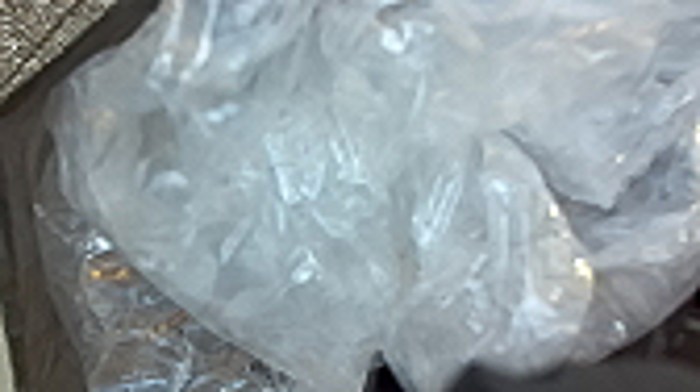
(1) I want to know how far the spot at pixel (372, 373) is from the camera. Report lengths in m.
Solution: 0.127
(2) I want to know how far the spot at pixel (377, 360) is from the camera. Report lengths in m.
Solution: 0.128
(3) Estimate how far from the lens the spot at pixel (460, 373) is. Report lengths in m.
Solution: 0.115
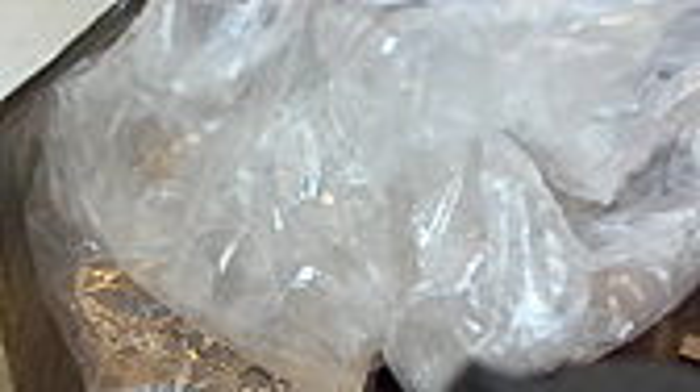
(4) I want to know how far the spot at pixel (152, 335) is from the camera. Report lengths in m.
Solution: 0.177
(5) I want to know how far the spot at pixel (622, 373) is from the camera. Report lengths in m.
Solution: 0.061
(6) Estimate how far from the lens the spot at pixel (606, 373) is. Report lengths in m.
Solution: 0.061
